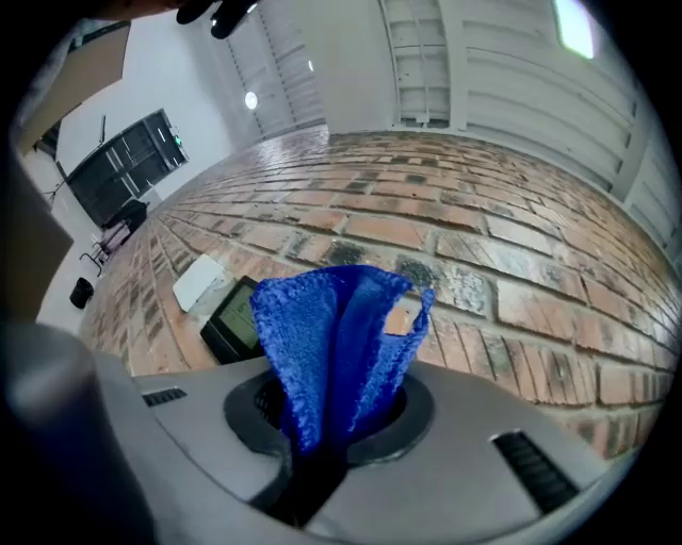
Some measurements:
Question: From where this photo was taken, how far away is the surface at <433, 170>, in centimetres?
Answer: ~29.6 cm.

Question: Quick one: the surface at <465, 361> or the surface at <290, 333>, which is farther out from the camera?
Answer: The surface at <465, 361>.

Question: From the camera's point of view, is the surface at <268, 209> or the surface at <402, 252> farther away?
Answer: The surface at <268, 209>.

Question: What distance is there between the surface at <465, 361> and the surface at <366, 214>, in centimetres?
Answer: ~21.1 cm.

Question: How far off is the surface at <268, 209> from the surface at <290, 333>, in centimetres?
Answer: ~31.8 cm.

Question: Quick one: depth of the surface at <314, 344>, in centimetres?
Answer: ~7.6 cm.

